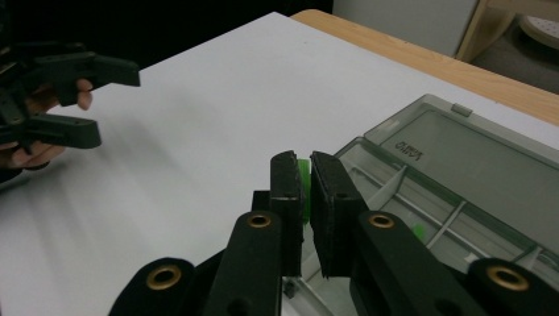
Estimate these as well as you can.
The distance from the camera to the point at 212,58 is 454 mm.
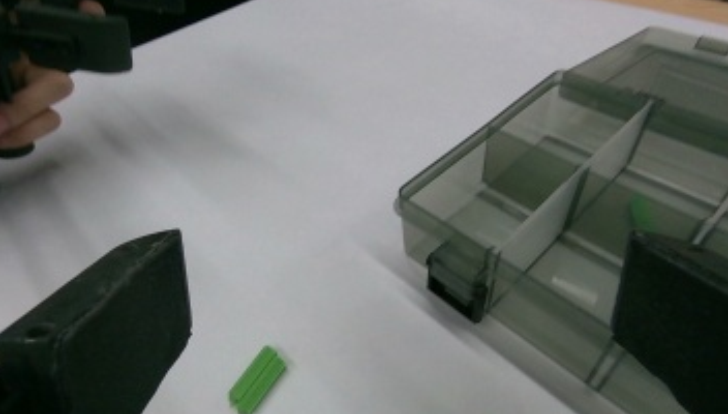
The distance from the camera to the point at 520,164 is 215 mm.
